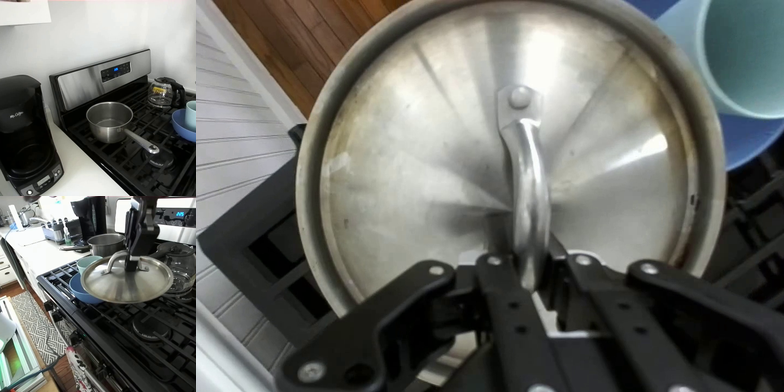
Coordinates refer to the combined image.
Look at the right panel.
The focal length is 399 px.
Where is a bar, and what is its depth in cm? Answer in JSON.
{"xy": [528, 245], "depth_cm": 14.0}
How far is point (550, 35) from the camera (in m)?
0.169
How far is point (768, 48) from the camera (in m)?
0.250
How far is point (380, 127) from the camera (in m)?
0.184
